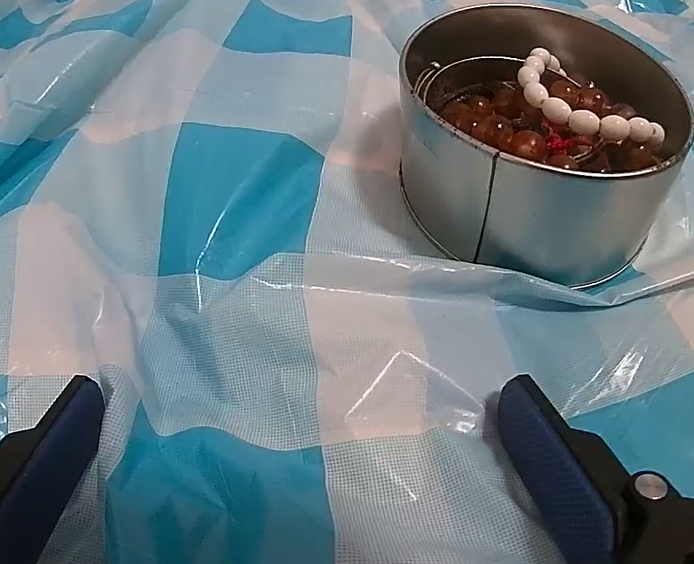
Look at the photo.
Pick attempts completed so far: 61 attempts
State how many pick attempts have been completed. 61 attempts
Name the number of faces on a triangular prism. Five faces
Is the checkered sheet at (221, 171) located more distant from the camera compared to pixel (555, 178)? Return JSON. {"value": true}
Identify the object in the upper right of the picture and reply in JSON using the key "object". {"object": "round metal tin holding beads"}
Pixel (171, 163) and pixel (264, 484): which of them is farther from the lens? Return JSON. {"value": "pixel (171, 163)"}
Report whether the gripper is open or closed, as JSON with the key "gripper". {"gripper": "open"}
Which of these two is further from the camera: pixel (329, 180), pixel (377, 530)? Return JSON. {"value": "pixel (329, 180)"}
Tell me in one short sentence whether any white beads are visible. Yes, there is a string of white beads.
